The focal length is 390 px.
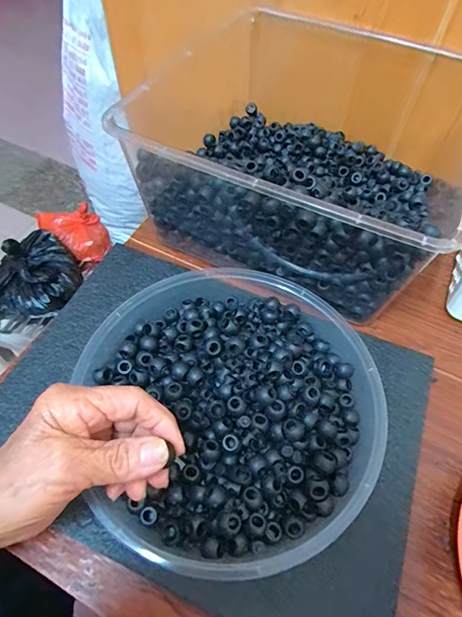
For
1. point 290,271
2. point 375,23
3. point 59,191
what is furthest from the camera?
point 59,191

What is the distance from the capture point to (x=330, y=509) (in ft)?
0.884

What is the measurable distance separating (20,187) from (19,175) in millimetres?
75

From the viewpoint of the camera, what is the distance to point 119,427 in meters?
0.248

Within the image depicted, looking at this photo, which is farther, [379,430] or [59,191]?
[59,191]

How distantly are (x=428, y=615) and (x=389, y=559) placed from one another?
0.042 meters

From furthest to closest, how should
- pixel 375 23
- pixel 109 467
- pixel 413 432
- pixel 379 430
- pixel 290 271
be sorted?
pixel 375 23, pixel 290 271, pixel 413 432, pixel 379 430, pixel 109 467

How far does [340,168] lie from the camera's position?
1.564 feet

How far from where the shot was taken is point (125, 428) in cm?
25.0

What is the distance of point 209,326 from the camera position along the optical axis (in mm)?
344

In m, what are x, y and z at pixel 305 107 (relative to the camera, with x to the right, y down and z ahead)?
(0.102, -0.277, 0.543)

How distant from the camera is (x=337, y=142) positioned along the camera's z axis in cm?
49.0

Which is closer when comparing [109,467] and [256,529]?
[109,467]

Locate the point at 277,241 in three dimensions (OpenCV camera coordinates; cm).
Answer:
(4.0, -5.8, 33.9)

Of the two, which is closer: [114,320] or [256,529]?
[256,529]

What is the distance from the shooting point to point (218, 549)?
0.253 meters

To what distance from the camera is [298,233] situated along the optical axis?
31.5 centimetres

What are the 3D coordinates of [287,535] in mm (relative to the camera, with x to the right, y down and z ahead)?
(38, 153, 266)

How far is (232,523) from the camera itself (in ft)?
0.836

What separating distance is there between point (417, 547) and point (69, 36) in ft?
3.254

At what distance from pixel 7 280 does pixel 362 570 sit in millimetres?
720

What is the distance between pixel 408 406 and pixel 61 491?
27.1 cm

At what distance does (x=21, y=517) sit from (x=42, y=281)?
60.1cm
